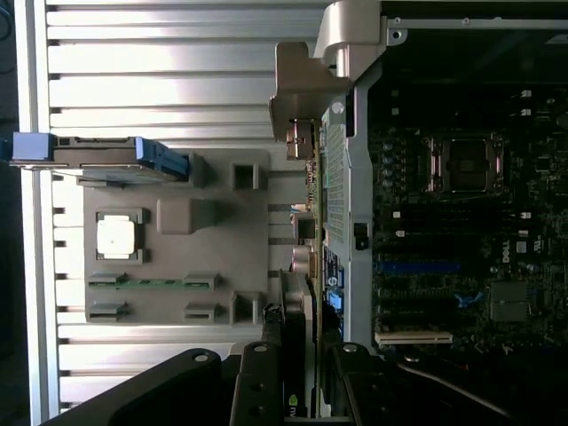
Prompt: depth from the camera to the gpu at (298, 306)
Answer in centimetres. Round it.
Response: 14 centimetres from the camera.

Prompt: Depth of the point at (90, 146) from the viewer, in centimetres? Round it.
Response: 26 centimetres.

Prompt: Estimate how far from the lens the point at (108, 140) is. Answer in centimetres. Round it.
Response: I'd estimate 26 centimetres.

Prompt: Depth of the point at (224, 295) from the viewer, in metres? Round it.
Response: That's 0.42 metres.

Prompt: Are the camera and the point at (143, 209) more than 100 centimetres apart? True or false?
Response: False

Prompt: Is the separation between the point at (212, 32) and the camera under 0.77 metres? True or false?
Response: True

